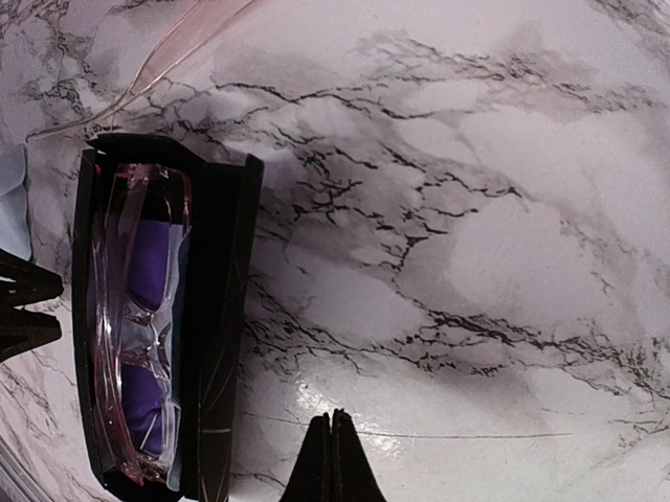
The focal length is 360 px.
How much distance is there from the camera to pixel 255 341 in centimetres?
13.7

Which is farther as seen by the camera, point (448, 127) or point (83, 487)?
point (83, 487)

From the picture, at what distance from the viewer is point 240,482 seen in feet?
0.477

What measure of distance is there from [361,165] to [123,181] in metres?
0.090

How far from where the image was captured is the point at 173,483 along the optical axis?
0.131 m

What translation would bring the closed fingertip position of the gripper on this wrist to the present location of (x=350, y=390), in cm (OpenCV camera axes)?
(0.8, 0.2, 3.6)

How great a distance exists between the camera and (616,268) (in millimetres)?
105

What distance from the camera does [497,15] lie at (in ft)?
0.351

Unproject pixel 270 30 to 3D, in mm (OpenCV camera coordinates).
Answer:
(-22, -87, 126)

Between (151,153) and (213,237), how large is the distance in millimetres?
40

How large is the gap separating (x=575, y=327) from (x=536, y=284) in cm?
2.5

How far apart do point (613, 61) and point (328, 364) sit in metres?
0.166

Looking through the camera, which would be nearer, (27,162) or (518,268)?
(518,268)

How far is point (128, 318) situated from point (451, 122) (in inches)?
5.51

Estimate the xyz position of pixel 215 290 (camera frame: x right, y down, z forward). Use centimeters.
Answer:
(-3.7, 1.4, 11.7)

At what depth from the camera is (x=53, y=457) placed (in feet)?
0.606

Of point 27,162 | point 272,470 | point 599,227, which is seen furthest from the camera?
point 27,162

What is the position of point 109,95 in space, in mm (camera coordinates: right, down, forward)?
(-107, -75, 146)

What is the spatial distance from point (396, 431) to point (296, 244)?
82 millimetres

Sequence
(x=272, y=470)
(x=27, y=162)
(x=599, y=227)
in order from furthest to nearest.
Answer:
(x=27, y=162) > (x=272, y=470) > (x=599, y=227)

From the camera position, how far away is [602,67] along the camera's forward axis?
9.9cm

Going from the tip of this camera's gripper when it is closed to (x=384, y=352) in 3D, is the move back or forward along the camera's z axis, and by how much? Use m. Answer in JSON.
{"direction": "forward", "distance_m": 0.033}

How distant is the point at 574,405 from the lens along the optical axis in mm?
111

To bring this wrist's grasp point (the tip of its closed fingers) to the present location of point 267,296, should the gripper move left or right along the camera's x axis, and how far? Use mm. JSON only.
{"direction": "left", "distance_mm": 23}

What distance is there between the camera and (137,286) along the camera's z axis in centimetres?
12.4

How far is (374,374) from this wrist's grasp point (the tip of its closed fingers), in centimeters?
3.8

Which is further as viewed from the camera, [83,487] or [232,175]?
[83,487]
